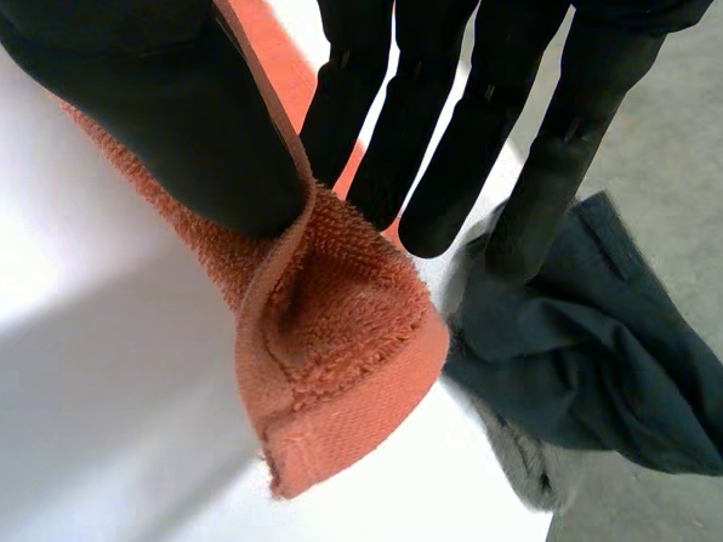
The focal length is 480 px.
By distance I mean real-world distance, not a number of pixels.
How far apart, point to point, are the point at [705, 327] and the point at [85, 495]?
75.5 cm
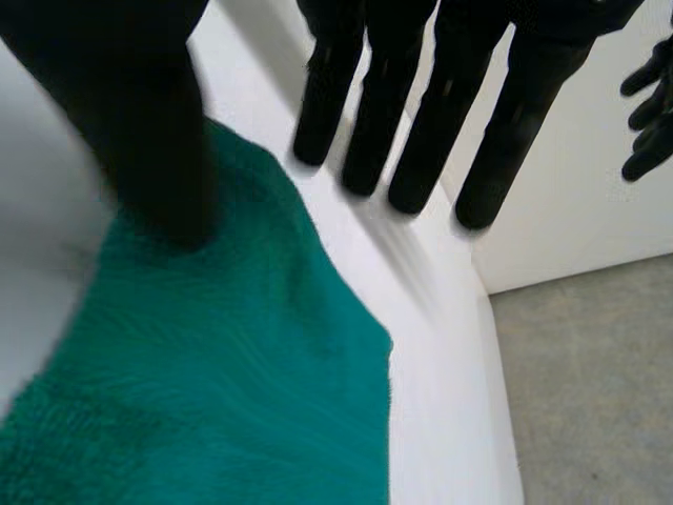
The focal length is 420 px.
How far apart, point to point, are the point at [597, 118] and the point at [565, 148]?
5.9 cm
